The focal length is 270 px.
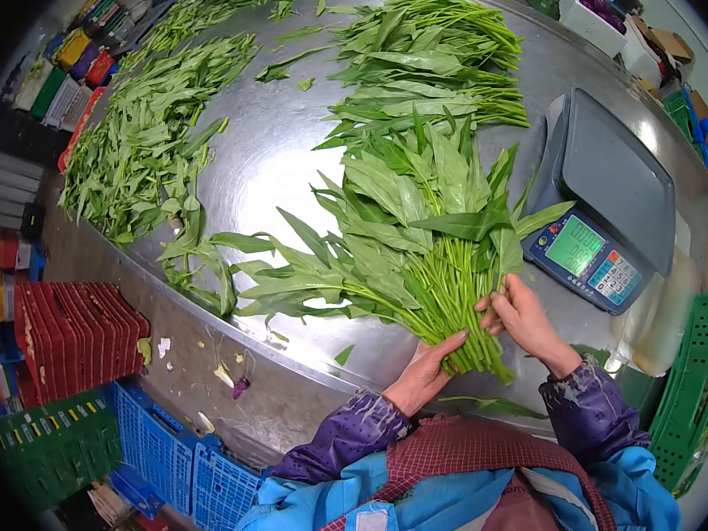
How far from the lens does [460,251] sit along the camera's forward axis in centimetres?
35.9

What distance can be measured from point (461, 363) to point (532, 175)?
361 millimetres

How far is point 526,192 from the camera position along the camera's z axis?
40.2 centimetres

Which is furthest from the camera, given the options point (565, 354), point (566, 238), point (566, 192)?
point (566, 238)

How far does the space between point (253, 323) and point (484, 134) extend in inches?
21.43

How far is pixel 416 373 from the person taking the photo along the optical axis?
334mm

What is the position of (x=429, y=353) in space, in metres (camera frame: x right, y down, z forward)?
(0.098, 0.115, 0.337)

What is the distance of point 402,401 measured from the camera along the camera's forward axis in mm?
328

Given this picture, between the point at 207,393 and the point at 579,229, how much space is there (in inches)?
65.19

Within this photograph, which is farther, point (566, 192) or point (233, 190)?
point (233, 190)

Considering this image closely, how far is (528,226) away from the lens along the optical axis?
352 mm

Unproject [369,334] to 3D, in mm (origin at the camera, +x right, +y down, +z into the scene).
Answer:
(24, 110, 428)

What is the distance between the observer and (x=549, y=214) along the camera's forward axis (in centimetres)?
32.8

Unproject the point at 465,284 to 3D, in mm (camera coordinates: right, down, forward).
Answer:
(158, 27, 363)

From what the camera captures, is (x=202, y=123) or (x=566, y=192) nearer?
(x=566, y=192)

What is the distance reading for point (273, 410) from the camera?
1189 millimetres

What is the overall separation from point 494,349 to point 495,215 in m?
0.187

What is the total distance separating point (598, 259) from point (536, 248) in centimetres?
13.1

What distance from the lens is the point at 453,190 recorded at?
346mm

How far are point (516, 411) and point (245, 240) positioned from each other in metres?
0.581

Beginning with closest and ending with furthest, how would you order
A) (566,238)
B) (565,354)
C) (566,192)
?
(565,354) → (566,192) → (566,238)

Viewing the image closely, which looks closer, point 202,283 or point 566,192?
point 566,192

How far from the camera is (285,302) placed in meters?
0.438
